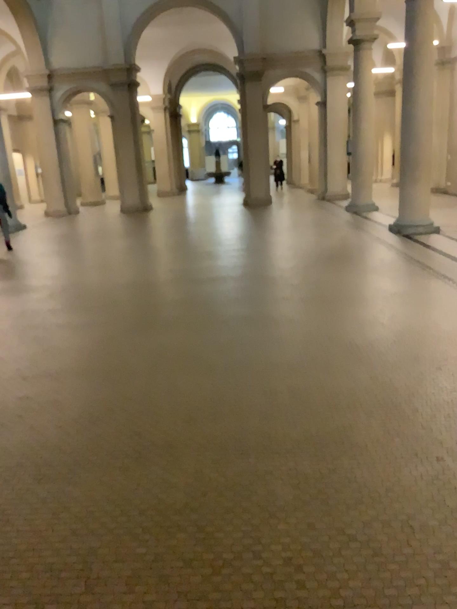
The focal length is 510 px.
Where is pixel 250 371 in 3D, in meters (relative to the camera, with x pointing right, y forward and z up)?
(0.17, 3.80, -0.54)

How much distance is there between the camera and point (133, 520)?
7.38 ft

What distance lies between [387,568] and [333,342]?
2.43 meters

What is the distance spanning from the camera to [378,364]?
3785 mm

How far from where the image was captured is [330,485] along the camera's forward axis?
2.42m

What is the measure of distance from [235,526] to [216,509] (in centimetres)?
14

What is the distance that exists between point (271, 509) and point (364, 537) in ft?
1.35

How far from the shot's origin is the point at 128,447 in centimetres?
286

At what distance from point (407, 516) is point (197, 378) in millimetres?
1852

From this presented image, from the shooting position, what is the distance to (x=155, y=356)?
4.16 metres

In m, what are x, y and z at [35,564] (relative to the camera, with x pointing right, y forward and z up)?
(-0.77, 2.05, -1.07)

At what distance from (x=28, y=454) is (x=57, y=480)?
1.20 feet

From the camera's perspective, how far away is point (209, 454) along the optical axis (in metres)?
2.75

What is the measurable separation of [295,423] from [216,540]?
105cm

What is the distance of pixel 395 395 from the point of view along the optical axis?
3.29 metres

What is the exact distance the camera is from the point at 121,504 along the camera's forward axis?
237 centimetres

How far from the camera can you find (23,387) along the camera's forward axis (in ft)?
12.2

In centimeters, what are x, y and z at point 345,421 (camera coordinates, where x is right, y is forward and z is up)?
(69, 301, -73)
